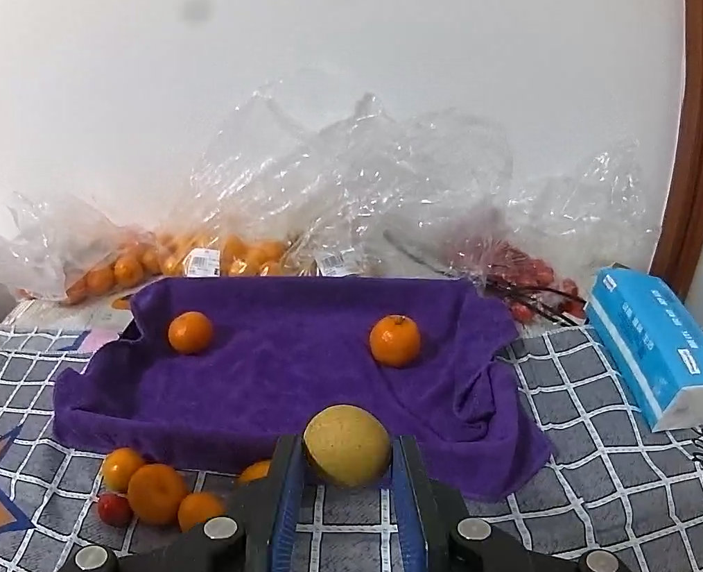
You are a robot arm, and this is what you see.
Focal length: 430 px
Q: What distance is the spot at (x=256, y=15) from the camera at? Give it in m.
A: It's roughly 0.436 metres from the lens.
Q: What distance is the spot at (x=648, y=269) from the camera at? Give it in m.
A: It's roughly 0.560 metres from the lens.
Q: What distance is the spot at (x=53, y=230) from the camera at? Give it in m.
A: It's roughly 0.382 metres from the lens.
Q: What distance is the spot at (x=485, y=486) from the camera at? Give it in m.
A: It's roughly 0.240 metres from the lens.
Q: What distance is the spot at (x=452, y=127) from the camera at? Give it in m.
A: It's roughly 0.324 metres from the lens.
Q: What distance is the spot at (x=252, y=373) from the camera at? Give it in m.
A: It's roughly 0.354 metres from the lens.
